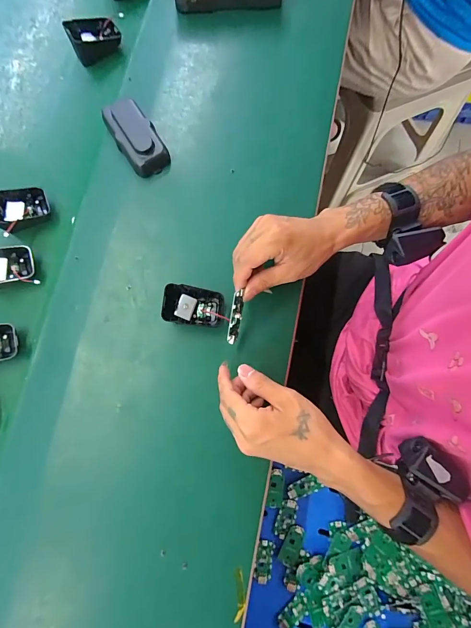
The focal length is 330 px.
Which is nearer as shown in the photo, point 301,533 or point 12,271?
point 12,271

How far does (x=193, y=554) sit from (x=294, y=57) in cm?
65.4

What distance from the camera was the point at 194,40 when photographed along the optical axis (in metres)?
0.480

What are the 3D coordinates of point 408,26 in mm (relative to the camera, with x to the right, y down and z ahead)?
(319, -532, 611)

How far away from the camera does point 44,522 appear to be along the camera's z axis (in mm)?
353

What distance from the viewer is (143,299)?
0.403m

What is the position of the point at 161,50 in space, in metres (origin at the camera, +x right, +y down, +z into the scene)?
(-0.105, -0.378, 0.473)

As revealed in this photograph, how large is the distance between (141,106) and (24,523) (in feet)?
1.717

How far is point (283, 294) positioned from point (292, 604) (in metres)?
0.527

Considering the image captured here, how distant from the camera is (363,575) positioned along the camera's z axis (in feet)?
1.792

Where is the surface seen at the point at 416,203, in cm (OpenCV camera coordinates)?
(20.1, -12.3, 36.7)

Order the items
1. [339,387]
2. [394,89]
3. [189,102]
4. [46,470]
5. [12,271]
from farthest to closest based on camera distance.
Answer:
1. [394,89]
2. [339,387]
3. [189,102]
4. [12,271]
5. [46,470]

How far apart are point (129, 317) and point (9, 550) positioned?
276 millimetres

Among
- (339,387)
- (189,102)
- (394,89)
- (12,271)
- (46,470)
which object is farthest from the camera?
(394,89)

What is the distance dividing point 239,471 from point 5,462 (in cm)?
26.0

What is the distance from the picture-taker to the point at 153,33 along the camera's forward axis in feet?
1.575

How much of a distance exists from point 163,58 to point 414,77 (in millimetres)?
510

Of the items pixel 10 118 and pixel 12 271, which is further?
pixel 10 118

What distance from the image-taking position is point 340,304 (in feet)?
1.871

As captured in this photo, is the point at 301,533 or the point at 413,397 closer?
the point at 413,397

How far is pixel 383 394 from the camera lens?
47.3cm

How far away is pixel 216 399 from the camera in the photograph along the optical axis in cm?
39.1

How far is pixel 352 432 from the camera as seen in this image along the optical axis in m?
0.537
